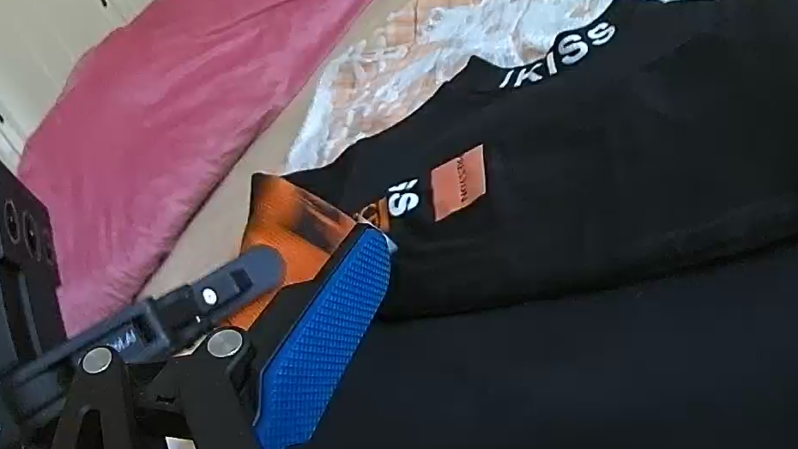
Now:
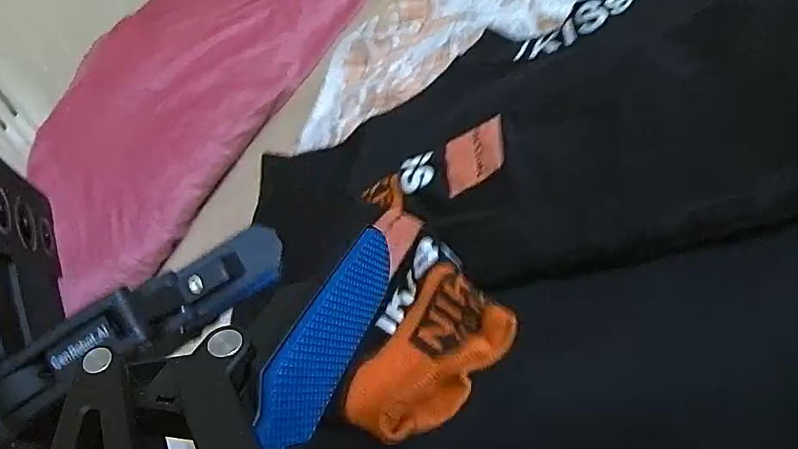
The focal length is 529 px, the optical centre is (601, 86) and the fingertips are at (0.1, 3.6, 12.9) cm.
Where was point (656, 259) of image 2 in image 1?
[635, 284]
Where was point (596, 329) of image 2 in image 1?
[579, 348]
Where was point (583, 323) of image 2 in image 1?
[566, 342]
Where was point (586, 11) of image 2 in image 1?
[568, 43]
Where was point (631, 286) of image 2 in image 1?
[612, 308]
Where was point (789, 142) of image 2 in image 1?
[761, 174]
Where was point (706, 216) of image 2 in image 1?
[682, 245]
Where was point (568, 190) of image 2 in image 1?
[550, 217]
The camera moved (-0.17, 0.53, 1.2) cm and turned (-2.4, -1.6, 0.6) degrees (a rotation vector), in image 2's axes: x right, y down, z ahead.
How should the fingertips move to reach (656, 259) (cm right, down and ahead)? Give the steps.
Match in image 1: (635, 284)
Lens distortion: small
Without the rotation = (635, 284) rotated by (2.4, 1.6, -0.6) degrees = (651, 259)
Parallax in x = 651 - 656 = -5 px, too small to triangulate
Depth by eye ≈ 20.3 cm
Right of the camera ≈ 2.2 cm
Down from the camera ≈ 6.9 cm
From the fingertips = (right, down, depth) - fingertips = (2.2, 6.9, 20.3) - (0.1, 3.6, 12.9) = (2.1, 3.3, 7.4) cm
Between the fingers? no
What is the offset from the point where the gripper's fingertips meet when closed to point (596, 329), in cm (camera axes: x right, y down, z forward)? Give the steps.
Match in image 1: (579, 348)
Lens distortion: too large to triangulate
Depth by eye ≈ 18.8 cm
Right of the camera ≈ -0.2 cm
Down from the camera ≈ 9.3 cm
From the fingertips = (right, down, depth) - fingertips = (-0.2, 9.3, 18.8) - (0.1, 3.6, 12.9) = (-0.3, 5.7, 5.9) cm
Between the fingers? no
